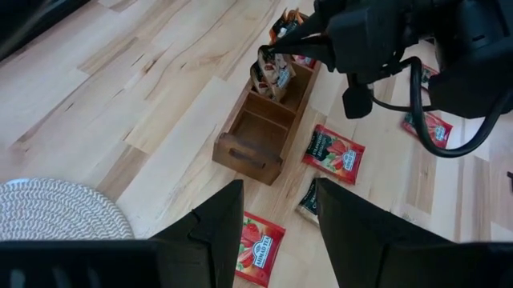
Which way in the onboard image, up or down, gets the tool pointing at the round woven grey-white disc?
Down
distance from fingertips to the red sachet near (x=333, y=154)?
25.8 cm
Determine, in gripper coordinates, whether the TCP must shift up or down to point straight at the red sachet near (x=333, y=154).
Down
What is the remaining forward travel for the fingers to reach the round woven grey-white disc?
12.0 cm
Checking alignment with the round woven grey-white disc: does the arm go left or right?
Left
